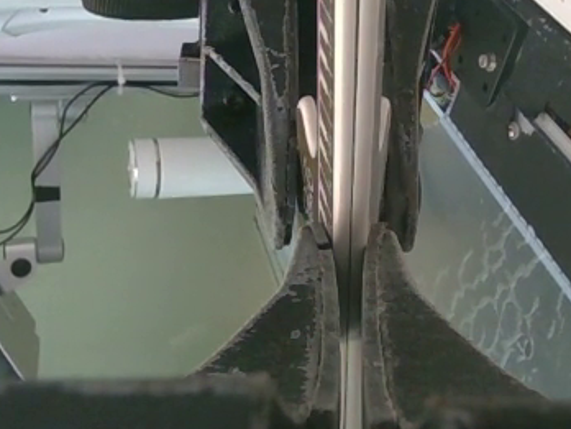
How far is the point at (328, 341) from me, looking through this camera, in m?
0.089 meters or so.

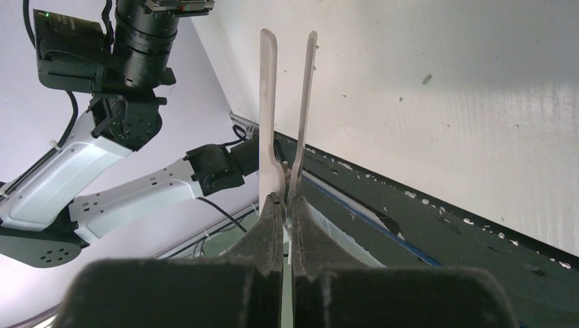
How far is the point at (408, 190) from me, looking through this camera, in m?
0.221 meters or so.

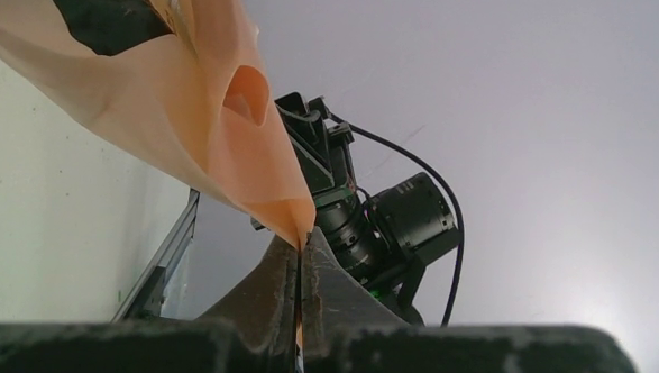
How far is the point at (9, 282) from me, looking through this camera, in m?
0.204 meters or so.

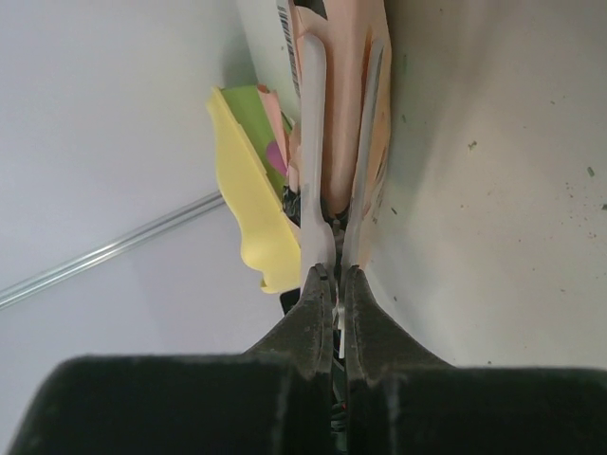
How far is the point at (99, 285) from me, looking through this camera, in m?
1.040 meters or so.

